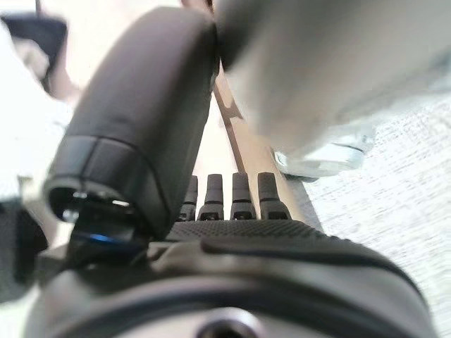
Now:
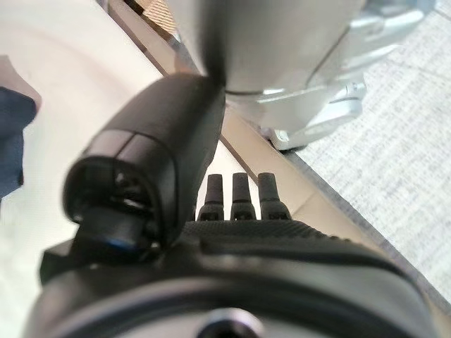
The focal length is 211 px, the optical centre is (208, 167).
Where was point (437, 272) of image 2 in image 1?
out of view
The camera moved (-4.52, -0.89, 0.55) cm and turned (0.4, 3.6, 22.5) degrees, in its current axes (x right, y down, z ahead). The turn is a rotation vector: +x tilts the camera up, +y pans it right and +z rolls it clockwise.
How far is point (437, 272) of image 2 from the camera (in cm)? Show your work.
Same point in image 1: out of view, so can't triangulate
Estimated depth ~ 49.3 cm
